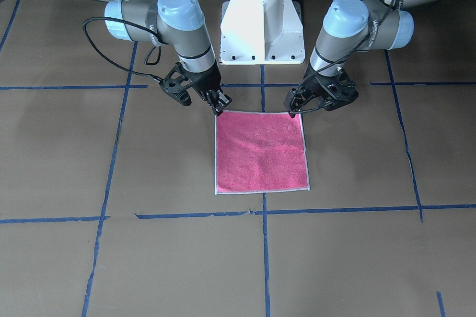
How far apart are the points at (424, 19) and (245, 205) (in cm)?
89.0
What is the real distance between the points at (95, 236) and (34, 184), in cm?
22.9
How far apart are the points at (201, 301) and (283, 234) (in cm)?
24.1
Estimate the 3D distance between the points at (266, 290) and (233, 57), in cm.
68.7
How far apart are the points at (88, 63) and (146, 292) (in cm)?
71.3
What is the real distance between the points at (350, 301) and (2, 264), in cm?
80.1
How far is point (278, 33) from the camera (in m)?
1.04
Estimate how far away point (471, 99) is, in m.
1.01
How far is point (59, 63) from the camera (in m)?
1.00
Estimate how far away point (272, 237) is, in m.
0.81
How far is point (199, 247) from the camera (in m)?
0.79
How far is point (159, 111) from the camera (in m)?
0.94
